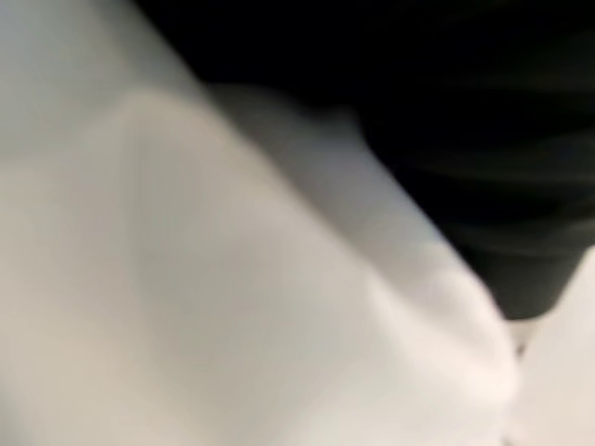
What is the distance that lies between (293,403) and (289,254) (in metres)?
0.04

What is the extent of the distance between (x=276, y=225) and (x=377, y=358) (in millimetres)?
52

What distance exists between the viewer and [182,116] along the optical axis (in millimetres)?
88

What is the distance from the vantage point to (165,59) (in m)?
0.09

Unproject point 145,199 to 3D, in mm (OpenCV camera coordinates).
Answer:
(-48, -10, 85)

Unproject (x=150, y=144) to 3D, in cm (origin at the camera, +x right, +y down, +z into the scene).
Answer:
(-4.7, -2.7, 8.5)

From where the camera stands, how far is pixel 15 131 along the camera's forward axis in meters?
0.08

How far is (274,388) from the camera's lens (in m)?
0.08

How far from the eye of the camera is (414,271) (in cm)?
10.7

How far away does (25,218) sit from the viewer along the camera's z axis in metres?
0.07

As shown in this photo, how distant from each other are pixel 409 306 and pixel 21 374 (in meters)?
0.11

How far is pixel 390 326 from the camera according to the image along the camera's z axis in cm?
9.0

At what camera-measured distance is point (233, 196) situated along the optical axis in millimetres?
89

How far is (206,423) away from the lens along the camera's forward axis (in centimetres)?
7.4

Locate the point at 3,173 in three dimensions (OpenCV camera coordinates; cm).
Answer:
(-8.0, -1.6, 7.4)

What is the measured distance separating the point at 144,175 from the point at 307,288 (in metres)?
0.06

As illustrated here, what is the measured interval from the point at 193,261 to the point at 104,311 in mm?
27

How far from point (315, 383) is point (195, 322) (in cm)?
3.8
